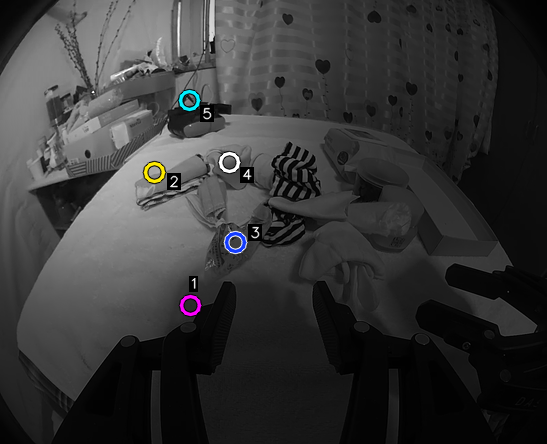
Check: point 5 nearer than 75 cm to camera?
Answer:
Yes.
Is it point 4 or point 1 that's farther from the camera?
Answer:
Point 4.
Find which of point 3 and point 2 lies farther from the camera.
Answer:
Point 2.
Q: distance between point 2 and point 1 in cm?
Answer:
28.1 cm.
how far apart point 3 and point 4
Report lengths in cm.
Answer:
11.5 cm.
